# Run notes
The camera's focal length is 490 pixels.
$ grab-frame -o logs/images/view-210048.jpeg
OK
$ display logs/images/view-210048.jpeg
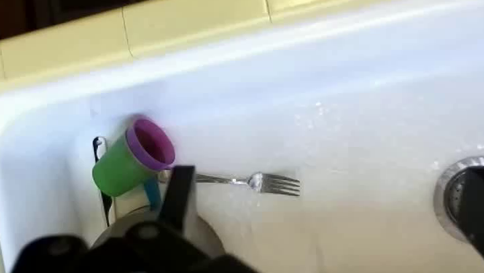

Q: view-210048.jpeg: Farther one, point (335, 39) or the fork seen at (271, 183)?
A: fork seen at (271, 183)
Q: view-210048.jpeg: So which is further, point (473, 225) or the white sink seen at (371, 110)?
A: white sink seen at (371, 110)
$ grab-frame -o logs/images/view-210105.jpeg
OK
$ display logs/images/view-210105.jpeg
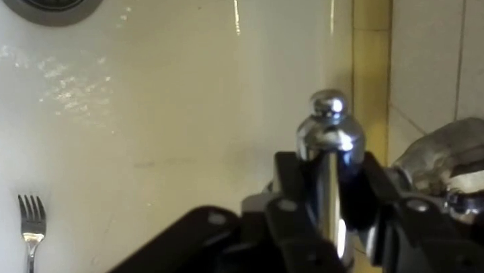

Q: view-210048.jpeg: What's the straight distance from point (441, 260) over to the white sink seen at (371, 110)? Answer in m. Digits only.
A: 0.224
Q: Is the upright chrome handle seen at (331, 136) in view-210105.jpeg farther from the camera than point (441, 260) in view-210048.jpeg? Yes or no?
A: No
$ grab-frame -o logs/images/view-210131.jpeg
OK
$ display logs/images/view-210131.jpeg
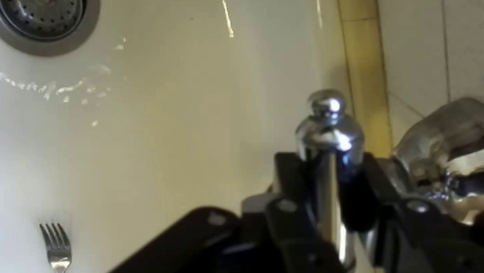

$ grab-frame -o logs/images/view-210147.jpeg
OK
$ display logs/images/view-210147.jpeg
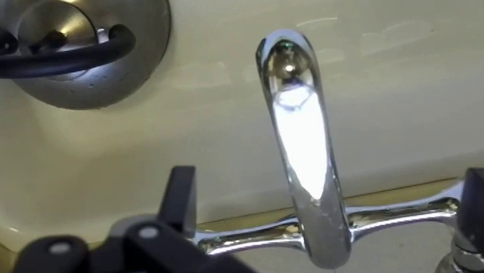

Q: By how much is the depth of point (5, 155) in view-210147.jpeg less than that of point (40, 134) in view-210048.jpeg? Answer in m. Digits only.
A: 0.129
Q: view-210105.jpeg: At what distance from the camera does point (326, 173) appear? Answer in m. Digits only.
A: 0.157
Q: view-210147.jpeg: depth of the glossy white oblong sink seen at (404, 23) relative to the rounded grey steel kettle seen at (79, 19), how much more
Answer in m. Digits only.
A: 0.113
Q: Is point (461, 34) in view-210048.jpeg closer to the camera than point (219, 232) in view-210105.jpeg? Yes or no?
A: No
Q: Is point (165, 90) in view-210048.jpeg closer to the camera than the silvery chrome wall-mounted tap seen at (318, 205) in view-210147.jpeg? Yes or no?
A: No
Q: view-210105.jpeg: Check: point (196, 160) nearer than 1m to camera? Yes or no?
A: Yes
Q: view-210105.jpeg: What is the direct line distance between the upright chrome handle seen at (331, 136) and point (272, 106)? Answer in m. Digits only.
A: 0.410
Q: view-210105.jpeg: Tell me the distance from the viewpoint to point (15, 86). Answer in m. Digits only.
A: 0.531
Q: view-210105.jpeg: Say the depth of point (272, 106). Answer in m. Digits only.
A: 0.565
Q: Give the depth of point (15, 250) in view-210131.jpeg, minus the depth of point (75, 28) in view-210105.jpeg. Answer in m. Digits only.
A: 0.079
